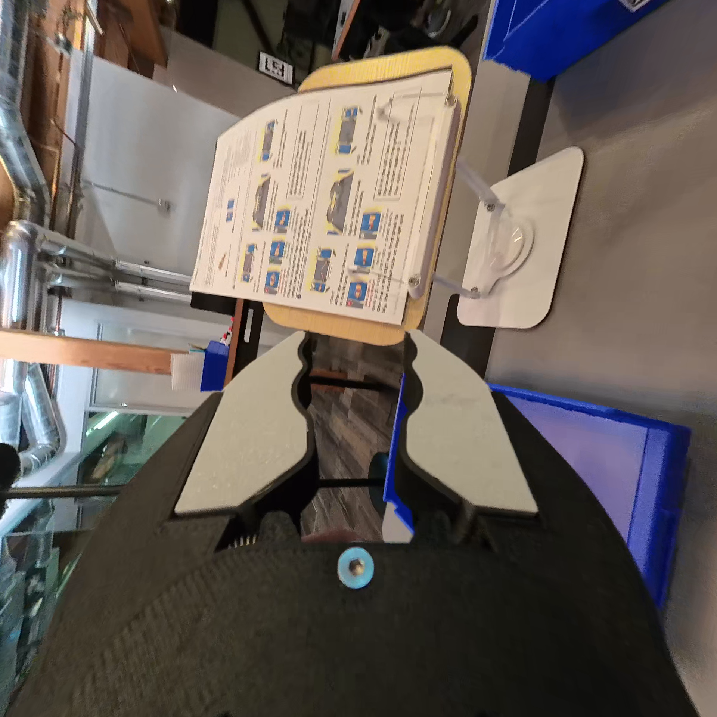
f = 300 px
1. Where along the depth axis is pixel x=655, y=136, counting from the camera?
296 mm or so.
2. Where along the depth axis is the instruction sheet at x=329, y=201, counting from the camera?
389 mm or so.
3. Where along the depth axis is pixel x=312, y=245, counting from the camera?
399 mm or so.
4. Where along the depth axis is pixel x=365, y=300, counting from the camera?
370 mm or so.
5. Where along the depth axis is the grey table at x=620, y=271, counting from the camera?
308 mm or so.
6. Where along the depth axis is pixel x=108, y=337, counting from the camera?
3287 mm or so.
